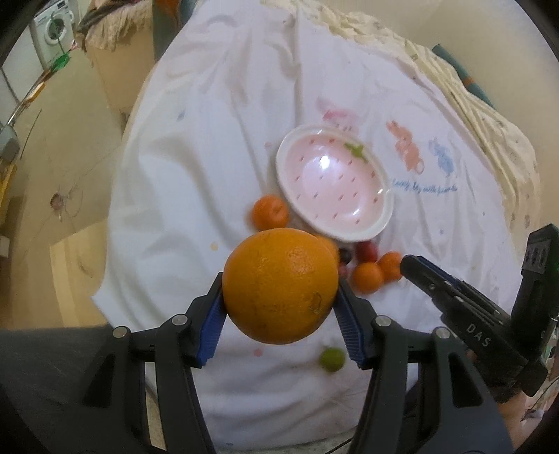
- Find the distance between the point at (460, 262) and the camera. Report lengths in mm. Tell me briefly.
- It's roughly 340 mm from the lens.
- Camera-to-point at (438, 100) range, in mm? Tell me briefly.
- 572 mm from the camera.
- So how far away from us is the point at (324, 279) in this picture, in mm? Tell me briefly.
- About 97 mm.
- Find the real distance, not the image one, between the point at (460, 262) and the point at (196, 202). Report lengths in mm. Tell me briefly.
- About 507 mm apart.
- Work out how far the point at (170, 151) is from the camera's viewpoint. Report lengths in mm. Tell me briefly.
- Roughly 230 mm.
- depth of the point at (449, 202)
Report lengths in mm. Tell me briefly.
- Somewhere near 384 mm.
